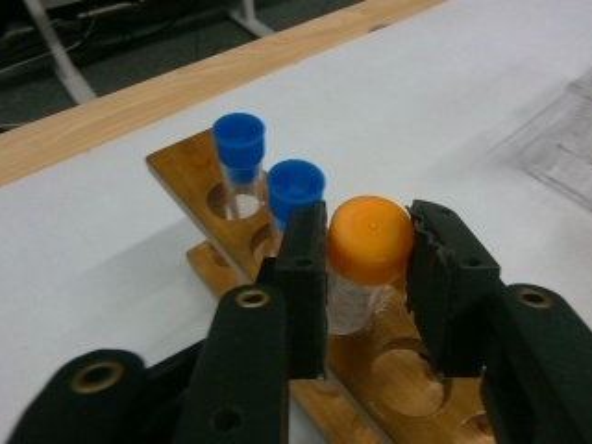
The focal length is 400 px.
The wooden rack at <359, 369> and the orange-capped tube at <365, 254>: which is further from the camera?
The wooden rack.

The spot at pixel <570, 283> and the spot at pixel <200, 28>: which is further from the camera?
The spot at pixel <200, 28>.

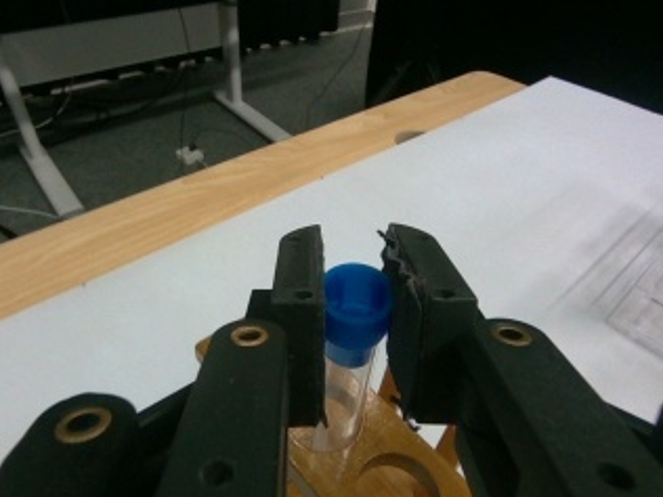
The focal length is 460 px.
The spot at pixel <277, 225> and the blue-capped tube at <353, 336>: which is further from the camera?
The spot at pixel <277, 225>.

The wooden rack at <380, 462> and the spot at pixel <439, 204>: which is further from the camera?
The spot at pixel <439, 204>.

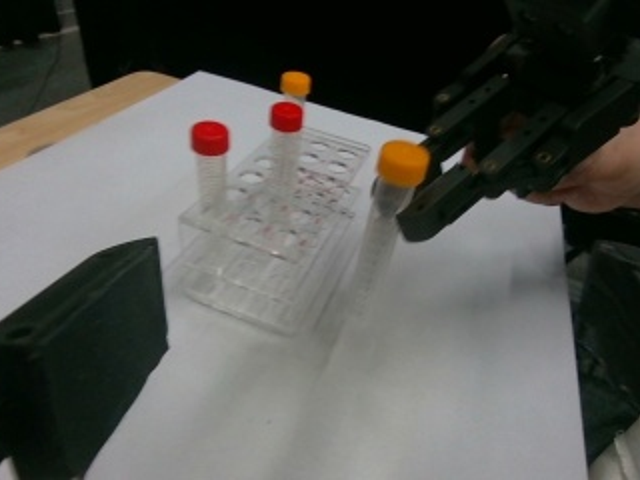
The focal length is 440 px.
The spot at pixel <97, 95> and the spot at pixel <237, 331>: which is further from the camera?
The spot at pixel <97, 95>.

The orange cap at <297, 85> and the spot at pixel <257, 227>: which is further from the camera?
The orange cap at <297, 85>.

